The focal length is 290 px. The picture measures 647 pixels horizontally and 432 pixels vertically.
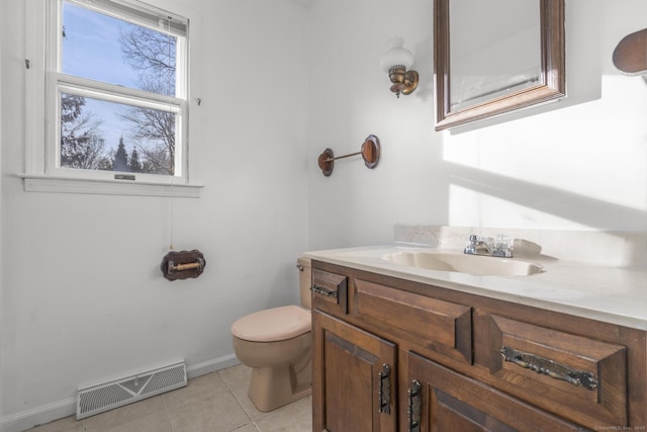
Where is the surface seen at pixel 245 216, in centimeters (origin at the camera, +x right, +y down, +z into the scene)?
(-56, 0, 209)

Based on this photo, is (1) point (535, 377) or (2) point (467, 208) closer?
(1) point (535, 377)

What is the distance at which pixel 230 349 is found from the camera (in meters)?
2.02

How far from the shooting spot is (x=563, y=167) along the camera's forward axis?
1012 millimetres

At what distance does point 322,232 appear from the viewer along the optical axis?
2205 millimetres

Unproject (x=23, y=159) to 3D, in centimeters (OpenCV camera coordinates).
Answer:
(-146, -28, 143)

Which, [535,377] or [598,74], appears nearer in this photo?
[535,377]

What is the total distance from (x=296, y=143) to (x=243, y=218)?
74cm

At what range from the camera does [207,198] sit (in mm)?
1925

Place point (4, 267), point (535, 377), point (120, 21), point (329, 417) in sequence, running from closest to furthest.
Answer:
point (535, 377) < point (329, 417) < point (4, 267) < point (120, 21)

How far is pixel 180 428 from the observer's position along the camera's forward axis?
141 centimetres

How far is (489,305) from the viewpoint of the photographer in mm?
627

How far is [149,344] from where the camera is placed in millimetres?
1739

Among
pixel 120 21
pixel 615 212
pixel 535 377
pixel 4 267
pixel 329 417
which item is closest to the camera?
pixel 535 377

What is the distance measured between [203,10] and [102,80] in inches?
31.0

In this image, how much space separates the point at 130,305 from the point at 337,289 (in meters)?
1.34

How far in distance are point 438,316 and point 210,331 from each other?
1.68 m

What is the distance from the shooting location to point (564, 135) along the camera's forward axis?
3.31 feet

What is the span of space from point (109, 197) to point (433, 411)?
5.94ft

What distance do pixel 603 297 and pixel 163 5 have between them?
2413 mm

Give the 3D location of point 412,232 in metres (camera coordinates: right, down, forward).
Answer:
(0.46, 0.08, 1.50)

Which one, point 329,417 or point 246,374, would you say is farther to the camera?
point 246,374

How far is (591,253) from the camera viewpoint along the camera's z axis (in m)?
0.92
